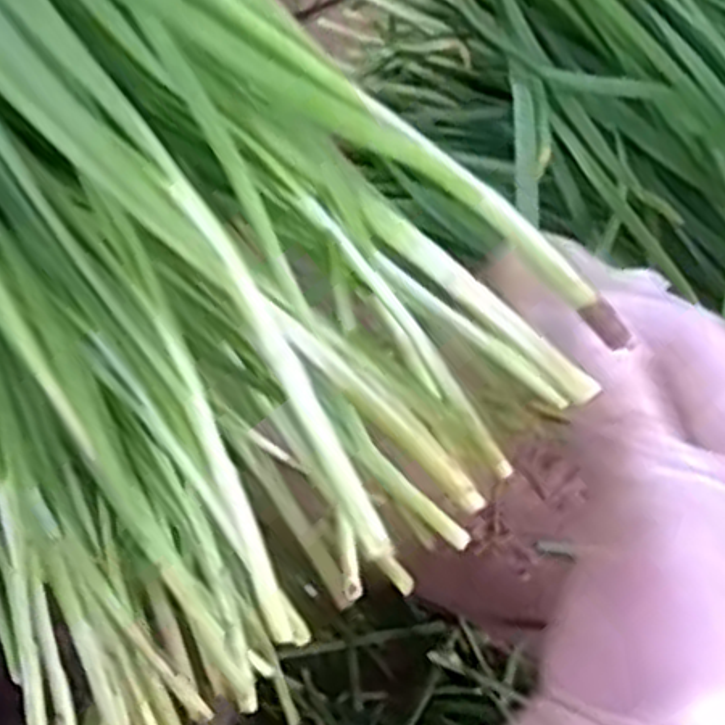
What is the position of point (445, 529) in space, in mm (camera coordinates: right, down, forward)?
(21, 43, 273)

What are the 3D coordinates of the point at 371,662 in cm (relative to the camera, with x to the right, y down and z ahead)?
(0.6, 19.4, 67.5)

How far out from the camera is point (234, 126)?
0.237 m

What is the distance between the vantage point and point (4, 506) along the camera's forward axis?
25.7 cm

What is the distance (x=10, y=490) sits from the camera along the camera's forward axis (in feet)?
0.848

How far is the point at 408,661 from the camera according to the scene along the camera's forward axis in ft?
2.195

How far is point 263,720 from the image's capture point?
25.89 inches

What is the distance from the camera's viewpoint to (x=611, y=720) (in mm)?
257

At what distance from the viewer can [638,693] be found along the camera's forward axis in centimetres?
25.4

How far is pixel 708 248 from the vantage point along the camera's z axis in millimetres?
497

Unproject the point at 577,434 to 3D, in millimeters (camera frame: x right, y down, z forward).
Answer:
(54, 19, 271)

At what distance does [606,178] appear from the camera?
511mm
